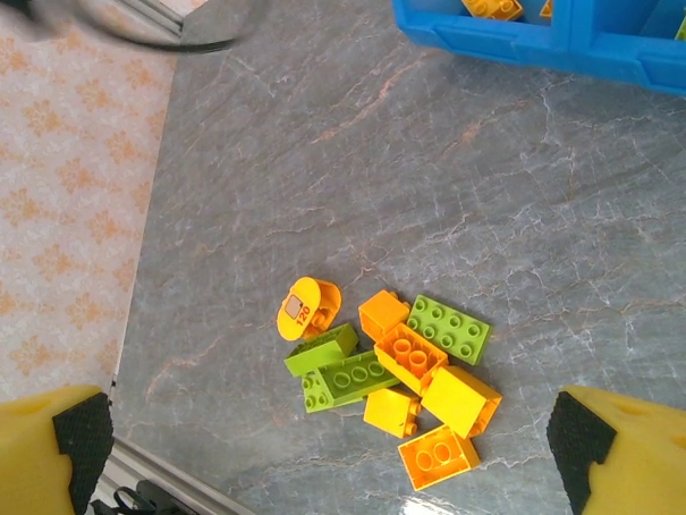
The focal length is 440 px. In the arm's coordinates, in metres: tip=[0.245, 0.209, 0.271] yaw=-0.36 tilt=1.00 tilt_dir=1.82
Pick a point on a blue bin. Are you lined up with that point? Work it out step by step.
Blue bin: pixel (616, 18)
Going straight down, the gripper lands at: (597, 387)
Error right in the picture ≈ 0.056 m
Error up in the picture ≈ 0.217 m
Picture right, in the arm's axes = (cos(yaw), sin(yaw)) = (cos(-0.36), sin(-0.36)) = (0.936, -0.352)
Picture up, in the arm's axes = (-sin(yaw), cos(yaw)) = (0.352, 0.936)
Move = error right * picture right + error up * picture up = 0.056 * (0.936, -0.352) + 0.217 * (0.352, 0.936) = (0.129, 0.183) m
Target = tip + move = (0.245, 0.209) + (0.129, 0.183) = (0.374, 0.392) m
Distance to move = sqrt(0.129^2 + 0.183^2) = 0.224 m
Lined up (within 0.02 m)? 0.224 >= 0.02, so no
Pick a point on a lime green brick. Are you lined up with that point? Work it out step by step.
Lime green brick: pixel (339, 383)
Going straight down, the gripper lands at: (597, 387)
Error right in the picture ≈ -0.170 m
Error up in the picture ≈ 0.002 m
Picture right, in the arm's axes = (cos(yaw), sin(yaw)) = (cos(-0.36), sin(-0.36)) = (0.936, -0.352)
Picture up, in the arm's axes = (-sin(yaw), cos(yaw)) = (0.352, 0.936)
Move = error right * picture right + error up * picture up = -0.170 * (0.936, -0.352) + 0.002 * (0.352, 0.936) = (-0.158, 0.062) m
Target = tip + move = (0.245, 0.209) + (-0.158, 0.062) = (0.087, 0.271) m
Distance to move = sqrt((-0.158)^2 + 0.062^2) = 0.170 m
Lined up (within 0.02 m)? 0.170 >= 0.02, so no
